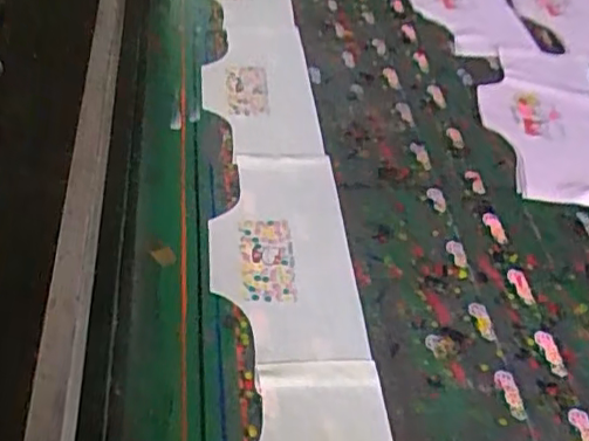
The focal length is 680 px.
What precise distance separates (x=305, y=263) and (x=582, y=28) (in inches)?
26.90

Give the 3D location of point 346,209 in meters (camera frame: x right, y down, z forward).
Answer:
(0.054, -0.011, 0.723)

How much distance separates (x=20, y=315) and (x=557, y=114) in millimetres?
805

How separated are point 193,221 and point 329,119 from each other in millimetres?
220

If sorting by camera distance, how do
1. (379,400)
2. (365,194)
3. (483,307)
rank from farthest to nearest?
1. (365,194)
2. (483,307)
3. (379,400)

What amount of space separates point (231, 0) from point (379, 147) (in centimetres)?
41.9

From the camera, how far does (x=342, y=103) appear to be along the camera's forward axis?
837 mm

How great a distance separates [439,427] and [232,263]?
0.771 ft

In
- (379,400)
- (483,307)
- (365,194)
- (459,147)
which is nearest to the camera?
(379,400)

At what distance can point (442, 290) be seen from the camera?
26.12 inches

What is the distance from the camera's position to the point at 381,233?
70.8 cm

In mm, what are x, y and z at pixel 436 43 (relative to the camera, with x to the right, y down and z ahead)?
(209, -262, 1018)

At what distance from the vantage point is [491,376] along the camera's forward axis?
1.970ft

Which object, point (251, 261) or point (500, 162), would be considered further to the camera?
point (500, 162)

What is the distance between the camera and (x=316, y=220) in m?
0.705

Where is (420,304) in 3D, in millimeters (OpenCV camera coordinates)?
(118, 79, 647)

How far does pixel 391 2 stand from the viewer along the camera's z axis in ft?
3.586

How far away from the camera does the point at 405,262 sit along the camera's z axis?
684 millimetres

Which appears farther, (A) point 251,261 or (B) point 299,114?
(B) point 299,114

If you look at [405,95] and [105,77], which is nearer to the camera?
[105,77]

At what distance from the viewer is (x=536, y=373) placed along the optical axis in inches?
23.96

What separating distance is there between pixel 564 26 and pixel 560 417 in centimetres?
72.7

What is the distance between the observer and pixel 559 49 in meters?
1.052
